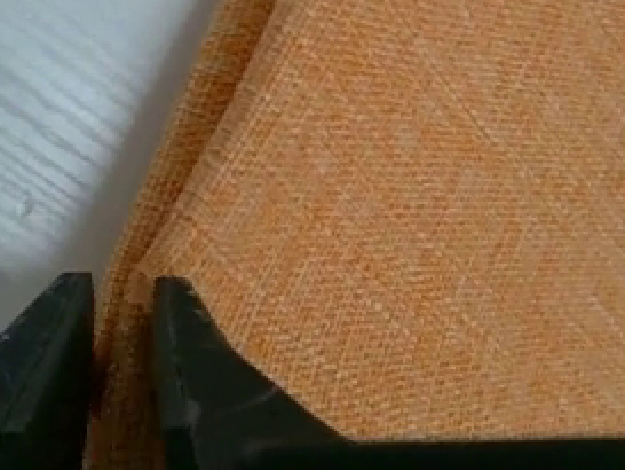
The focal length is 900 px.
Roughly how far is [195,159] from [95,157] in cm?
2.0

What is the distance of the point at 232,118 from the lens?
0.162 metres

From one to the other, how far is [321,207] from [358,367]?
0.112ft

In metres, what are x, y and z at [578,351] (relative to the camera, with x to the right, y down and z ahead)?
(0.063, 0.028, 0.229)

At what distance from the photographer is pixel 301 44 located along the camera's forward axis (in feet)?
0.550

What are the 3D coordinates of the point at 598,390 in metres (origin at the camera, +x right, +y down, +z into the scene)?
(0.069, 0.038, 0.234)

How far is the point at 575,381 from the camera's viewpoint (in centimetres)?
22.9

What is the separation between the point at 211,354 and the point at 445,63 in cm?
10.9

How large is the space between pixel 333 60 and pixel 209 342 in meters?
0.079

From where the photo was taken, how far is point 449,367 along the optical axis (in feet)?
0.664

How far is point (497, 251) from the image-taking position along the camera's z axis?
0.212m

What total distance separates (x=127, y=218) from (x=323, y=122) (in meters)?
0.042

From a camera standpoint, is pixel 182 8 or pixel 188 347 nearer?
pixel 188 347

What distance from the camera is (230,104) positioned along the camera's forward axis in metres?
0.163

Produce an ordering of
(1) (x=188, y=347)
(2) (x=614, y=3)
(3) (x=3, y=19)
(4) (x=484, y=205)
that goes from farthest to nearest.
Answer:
1. (2) (x=614, y=3)
2. (4) (x=484, y=205)
3. (3) (x=3, y=19)
4. (1) (x=188, y=347)

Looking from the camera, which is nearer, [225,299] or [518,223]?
[225,299]

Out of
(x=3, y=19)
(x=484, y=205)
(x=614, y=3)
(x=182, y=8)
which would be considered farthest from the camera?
(x=614, y=3)

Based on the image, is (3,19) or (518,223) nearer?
(3,19)

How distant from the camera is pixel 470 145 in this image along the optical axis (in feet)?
0.667

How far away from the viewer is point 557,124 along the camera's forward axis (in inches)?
8.75

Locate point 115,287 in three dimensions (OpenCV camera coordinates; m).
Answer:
(-0.035, 0.009, 0.156)

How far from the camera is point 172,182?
161 mm

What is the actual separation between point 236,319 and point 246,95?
4.1cm
